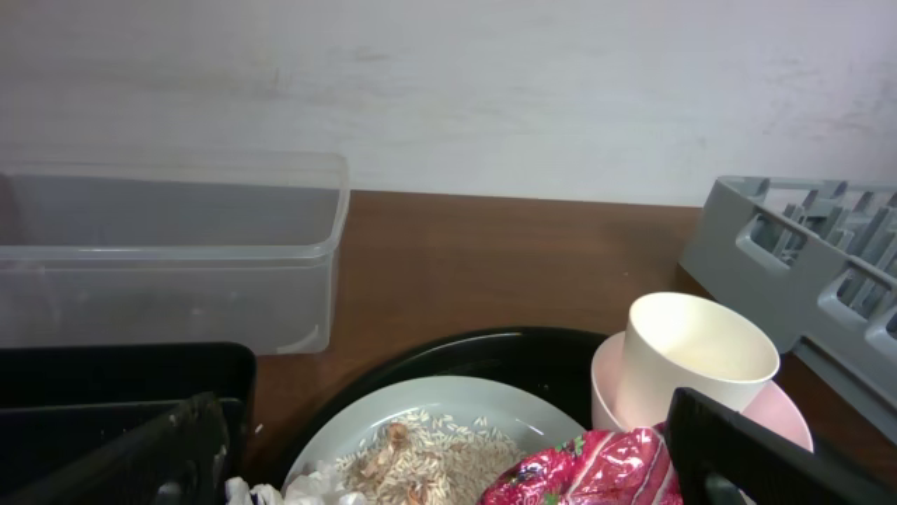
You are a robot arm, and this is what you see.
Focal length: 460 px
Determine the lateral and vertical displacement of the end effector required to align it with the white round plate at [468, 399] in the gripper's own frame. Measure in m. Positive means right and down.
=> (0.013, 0.146)
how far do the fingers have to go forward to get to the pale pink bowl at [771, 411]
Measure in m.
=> 0.133
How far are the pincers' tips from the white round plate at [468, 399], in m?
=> 0.215
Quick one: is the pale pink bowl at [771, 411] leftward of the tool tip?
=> No
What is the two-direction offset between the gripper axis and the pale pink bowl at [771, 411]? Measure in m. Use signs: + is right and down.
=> (0.196, 0.134)
